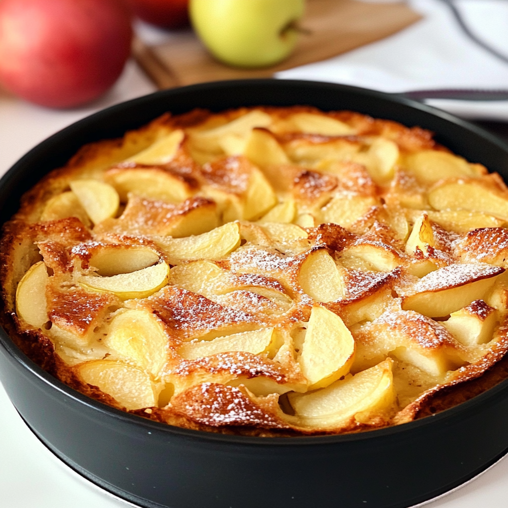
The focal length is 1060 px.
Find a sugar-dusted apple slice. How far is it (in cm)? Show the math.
Pixel: (347, 399)
Edges: (296, 416), (392, 383)
Apparent span = sqrt((392 - 296)^2 + (416 - 383)^2) = 102 px
Real span ≈ 4.8 cm
Depth = focal length * real span / apparent span = 1060 * 4.8 / 102 = 49.9 cm
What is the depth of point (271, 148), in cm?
68.1
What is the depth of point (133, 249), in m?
0.582
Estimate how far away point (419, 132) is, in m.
0.700
